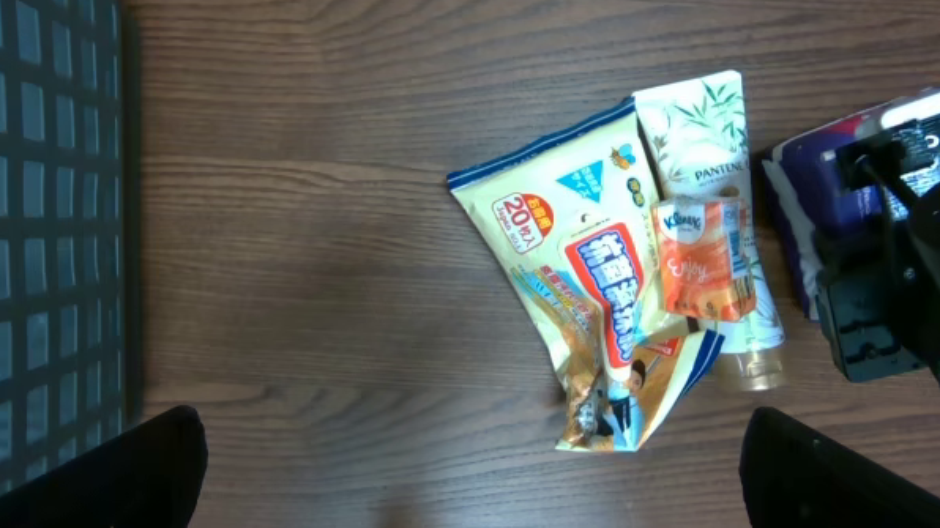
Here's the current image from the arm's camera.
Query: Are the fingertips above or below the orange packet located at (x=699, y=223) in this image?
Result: In the image, the fingertips are below the orange packet located at (x=699, y=223).
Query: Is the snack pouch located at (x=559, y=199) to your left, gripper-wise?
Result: No.
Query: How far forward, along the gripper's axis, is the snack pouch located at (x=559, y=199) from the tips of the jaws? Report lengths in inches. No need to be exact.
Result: The snack pouch located at (x=559, y=199): 9 inches.
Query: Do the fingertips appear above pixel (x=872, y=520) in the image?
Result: Yes.
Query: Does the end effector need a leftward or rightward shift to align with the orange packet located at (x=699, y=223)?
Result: The orange packet located at (x=699, y=223)? right.
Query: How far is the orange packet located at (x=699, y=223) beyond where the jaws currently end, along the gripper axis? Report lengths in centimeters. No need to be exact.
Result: Around 21 centimeters forward.
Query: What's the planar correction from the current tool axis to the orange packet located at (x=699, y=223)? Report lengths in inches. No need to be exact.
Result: Go 6 inches right and 2 inches down.
